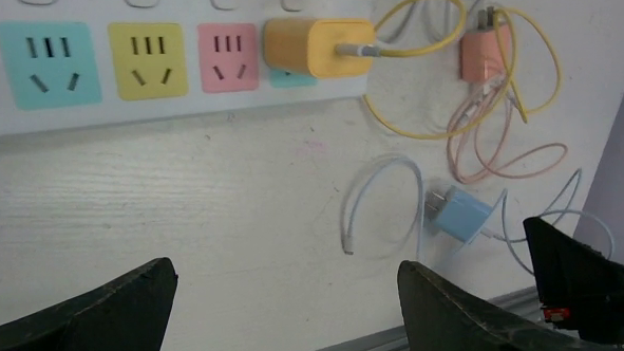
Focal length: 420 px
After going 23 centimetres forward, am I still short of the white power strip? Answer yes or no. No.
would 5 centimetres of forward travel leave the gripper short of the yellow plug
Answer yes or no. Yes.
Which way must you shift to be aligned with the white power strip: left or right? Left.
Would the tool's pointing direction hit within 5 centimetres of the yellow plug? Answer yes or no. Yes.
